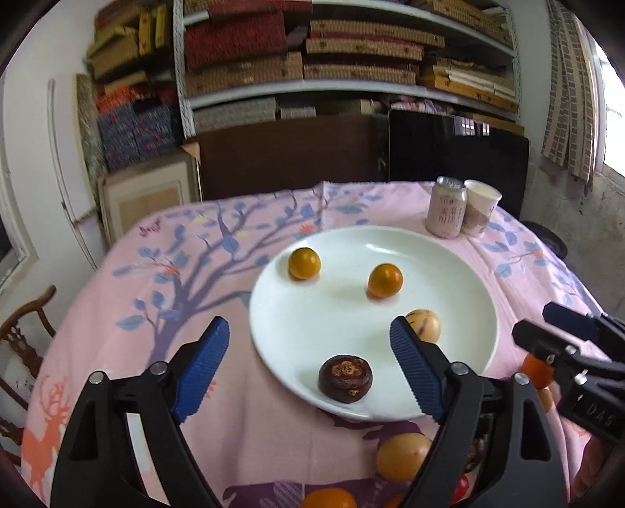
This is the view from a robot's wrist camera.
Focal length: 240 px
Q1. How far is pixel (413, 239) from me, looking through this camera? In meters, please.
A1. 0.31 m

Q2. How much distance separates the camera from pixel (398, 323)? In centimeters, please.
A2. 11 cm

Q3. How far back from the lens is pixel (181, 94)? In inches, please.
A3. 32 in

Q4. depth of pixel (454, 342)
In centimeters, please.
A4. 20 cm

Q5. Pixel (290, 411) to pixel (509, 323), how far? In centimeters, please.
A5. 26 cm

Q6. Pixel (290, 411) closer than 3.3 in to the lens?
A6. no

